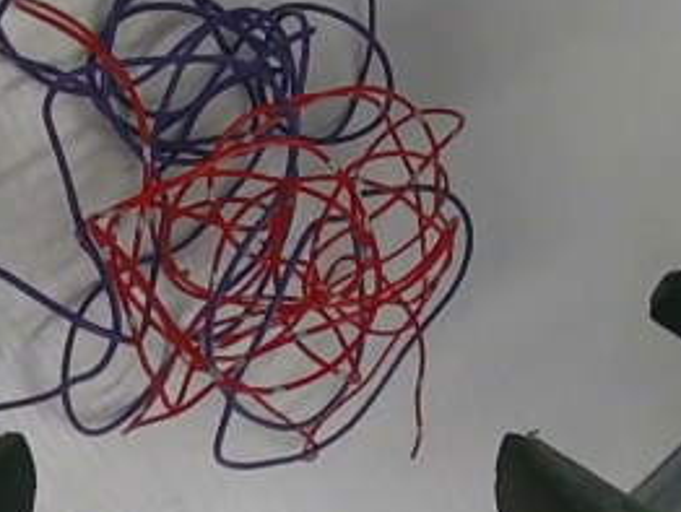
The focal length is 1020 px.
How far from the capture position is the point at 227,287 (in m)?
0.28

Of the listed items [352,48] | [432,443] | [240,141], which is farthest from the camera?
[432,443]

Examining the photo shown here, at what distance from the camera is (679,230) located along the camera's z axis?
0.40 meters

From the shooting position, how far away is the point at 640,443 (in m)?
0.41

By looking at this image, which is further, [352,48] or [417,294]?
[417,294]

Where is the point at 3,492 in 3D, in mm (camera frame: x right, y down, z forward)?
(-46, 32, 135)

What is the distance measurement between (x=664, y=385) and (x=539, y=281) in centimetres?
9.3

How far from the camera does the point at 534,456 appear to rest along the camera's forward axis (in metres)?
0.14

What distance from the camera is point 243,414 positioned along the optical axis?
0.29 m

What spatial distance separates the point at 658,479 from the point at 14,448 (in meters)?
0.34

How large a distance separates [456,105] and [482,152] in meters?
0.02

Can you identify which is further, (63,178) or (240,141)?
(240,141)

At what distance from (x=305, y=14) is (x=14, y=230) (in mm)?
97

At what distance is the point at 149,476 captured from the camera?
27.2 cm

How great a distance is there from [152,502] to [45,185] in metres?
0.09

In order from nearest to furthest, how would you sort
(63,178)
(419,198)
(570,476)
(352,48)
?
(570,476) → (63,178) → (352,48) → (419,198)

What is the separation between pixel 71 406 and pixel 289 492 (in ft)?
0.26

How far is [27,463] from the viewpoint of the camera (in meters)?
0.15

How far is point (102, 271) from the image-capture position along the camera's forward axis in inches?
9.97

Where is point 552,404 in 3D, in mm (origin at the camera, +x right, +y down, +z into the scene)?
(76, 54, 370)

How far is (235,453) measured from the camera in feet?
0.94

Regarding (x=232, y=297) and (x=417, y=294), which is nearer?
(x=232, y=297)

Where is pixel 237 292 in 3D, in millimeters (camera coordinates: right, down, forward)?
(-28, 10, 278)
